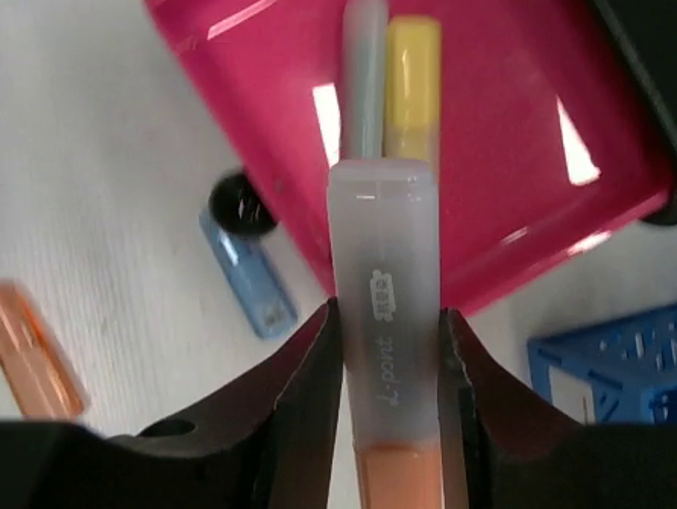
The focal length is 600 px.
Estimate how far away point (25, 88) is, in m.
0.322
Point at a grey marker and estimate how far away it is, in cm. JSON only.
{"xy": [365, 70], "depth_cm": 24.0}
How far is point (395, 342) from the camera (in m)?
0.142
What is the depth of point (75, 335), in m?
0.333
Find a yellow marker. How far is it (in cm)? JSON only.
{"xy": [413, 93], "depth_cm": 24.3}
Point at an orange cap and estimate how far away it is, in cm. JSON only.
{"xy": [399, 500], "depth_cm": 15.9}
